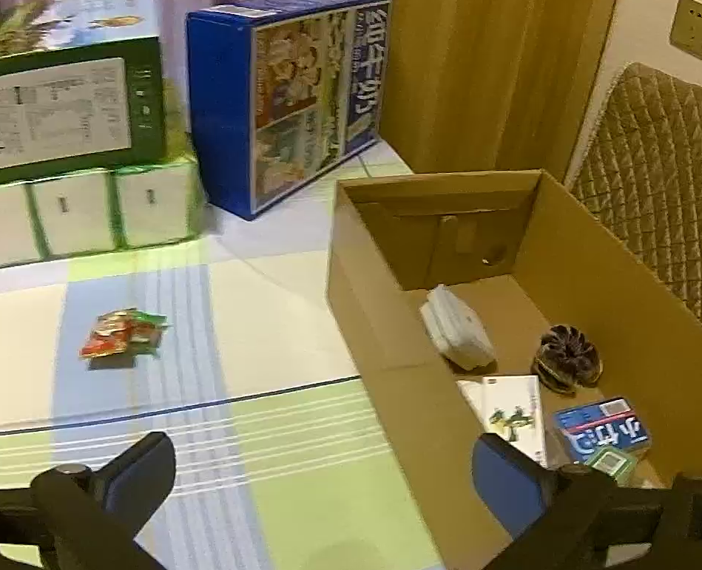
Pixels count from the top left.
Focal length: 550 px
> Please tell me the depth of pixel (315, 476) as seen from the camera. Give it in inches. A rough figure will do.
15
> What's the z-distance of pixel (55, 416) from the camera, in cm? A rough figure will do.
39
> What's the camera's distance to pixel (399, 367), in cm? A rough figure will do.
37
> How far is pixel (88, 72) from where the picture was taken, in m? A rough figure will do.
0.43
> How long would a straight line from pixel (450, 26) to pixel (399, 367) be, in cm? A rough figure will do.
62
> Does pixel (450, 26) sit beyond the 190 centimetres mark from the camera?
Nope
